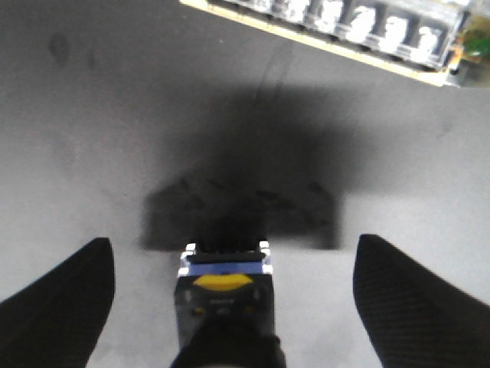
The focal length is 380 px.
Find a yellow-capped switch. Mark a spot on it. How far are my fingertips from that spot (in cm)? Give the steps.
Where the fingertips would meet: pixel (236, 261), depth ≈ 12.0 cm
Yellow-capped switch: pixel (215, 283), depth ≈ 11.2 cm
Ahead = object depth − fingertip depth = 11.2 − 12.0 = -0.8 cm
Right of the fingertips ≈ -0.6 cm
Down from the fingertips ≈ 0.4 cm
Total distance = √(ahead² + right² + down²) = √((-0.8)² + (-0.6)² + 0.4²) = 1.1 cm
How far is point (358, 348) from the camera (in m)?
0.16
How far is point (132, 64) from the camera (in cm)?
13.6
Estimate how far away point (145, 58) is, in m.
0.14
